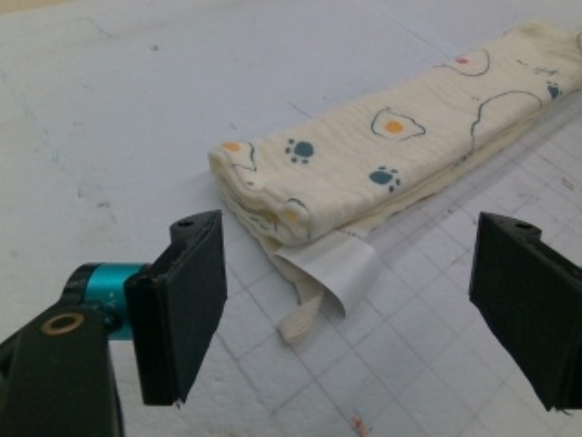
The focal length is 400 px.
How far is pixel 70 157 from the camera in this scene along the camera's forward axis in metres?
0.21

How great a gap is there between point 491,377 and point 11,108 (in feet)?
0.94

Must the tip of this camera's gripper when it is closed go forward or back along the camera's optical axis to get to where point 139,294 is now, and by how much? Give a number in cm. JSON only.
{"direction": "back", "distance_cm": 4.6}

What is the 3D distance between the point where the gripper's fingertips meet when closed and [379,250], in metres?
0.08

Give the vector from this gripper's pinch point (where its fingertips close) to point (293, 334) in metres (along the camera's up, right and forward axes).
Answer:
(-0.038, -0.014, 0.044)

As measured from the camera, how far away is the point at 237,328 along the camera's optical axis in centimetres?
16.1

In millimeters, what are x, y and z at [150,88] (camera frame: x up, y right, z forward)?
(83, -89, 254)

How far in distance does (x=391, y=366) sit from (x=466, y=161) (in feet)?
0.40

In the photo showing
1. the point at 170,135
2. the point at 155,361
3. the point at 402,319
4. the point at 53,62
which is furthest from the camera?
the point at 53,62

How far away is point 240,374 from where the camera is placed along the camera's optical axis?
150mm

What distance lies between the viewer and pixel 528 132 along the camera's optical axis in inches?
9.94

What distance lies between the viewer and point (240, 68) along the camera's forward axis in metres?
0.28

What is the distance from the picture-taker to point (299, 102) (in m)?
0.26

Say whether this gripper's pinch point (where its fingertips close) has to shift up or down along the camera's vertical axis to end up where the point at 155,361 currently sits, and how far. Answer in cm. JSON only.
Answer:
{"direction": "down", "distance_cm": 1.7}

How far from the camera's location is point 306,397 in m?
0.15

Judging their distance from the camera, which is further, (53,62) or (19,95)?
(53,62)

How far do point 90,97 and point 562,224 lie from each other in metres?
0.28

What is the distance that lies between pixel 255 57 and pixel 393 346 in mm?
220

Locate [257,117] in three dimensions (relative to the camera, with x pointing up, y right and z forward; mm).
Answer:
(62, -20, 243)

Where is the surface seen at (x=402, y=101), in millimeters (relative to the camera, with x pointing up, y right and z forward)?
(69, 66, 230)

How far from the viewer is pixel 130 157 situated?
21.6 centimetres

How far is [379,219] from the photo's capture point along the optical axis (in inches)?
7.31

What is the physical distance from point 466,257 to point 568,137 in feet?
0.45

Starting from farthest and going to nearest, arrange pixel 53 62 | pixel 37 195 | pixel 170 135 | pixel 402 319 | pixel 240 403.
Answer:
1. pixel 53 62
2. pixel 170 135
3. pixel 37 195
4. pixel 402 319
5. pixel 240 403

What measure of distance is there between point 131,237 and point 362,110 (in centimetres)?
13.9

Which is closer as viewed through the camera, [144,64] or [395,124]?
[395,124]

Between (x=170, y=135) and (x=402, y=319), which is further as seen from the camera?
(x=170, y=135)
